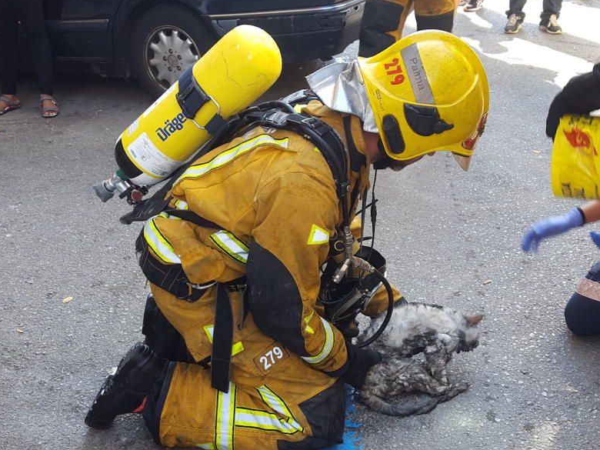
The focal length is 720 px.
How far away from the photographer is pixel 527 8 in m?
8.19

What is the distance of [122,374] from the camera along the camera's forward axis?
2.56 meters

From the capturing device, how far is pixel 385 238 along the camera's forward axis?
3.93m

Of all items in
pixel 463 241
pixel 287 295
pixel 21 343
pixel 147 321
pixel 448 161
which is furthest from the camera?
pixel 448 161

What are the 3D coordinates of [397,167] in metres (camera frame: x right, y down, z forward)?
(0.32, -0.19, 2.39)

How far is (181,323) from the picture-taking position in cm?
246

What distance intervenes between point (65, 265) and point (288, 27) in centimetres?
240

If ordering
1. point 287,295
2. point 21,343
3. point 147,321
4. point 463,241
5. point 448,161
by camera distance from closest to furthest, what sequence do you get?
1. point 287,295
2. point 147,321
3. point 21,343
4. point 463,241
5. point 448,161

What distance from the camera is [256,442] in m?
2.47

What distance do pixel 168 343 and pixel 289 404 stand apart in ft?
1.63

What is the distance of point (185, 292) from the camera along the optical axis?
2.38 meters

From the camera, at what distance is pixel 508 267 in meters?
3.64

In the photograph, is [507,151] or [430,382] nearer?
[430,382]

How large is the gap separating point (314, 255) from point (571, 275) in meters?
1.88

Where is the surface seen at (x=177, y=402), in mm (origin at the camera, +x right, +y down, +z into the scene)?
(-433, 627, 2512)

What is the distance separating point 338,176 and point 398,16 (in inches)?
111

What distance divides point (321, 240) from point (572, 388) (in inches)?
52.2

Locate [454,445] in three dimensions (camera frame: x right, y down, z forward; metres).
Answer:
(0.56, 0.80, 2.58)

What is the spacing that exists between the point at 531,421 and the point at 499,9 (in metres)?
6.48

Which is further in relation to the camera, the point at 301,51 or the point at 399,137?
the point at 301,51

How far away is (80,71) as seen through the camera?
5.70m

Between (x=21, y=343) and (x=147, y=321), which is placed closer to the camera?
(x=147, y=321)

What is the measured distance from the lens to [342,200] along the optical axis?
2330mm
